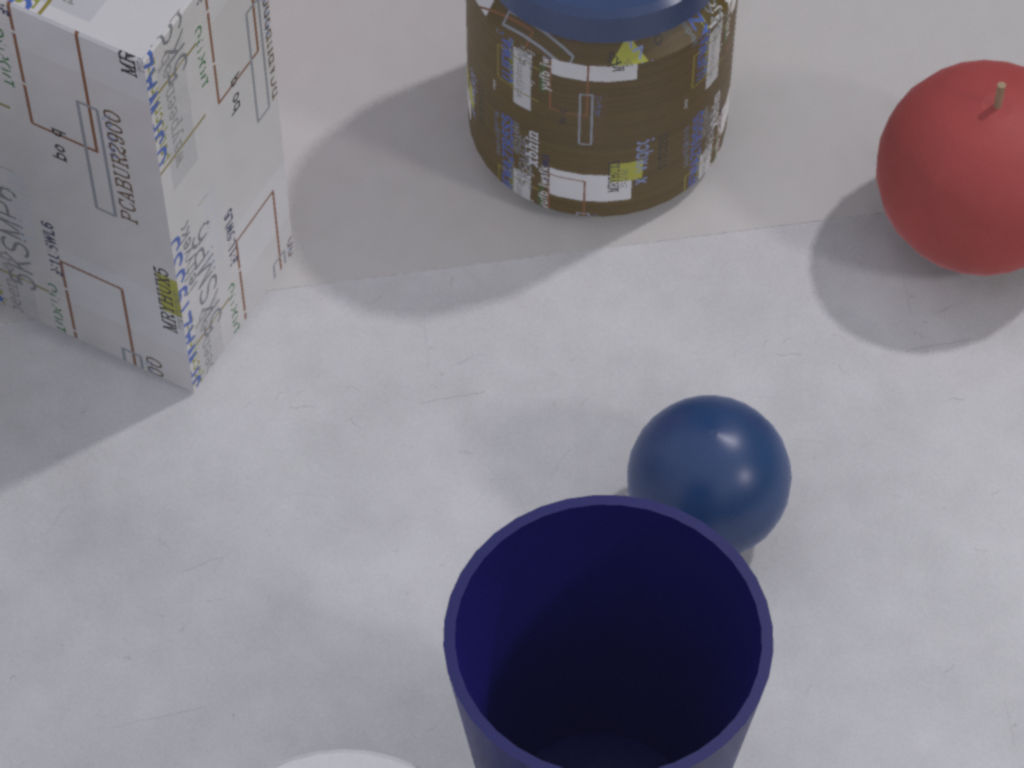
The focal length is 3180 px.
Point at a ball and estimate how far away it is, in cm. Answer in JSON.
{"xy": [714, 467], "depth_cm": 92.0}
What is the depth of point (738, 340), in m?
1.000
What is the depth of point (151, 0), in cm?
86.5
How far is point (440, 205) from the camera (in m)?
1.029
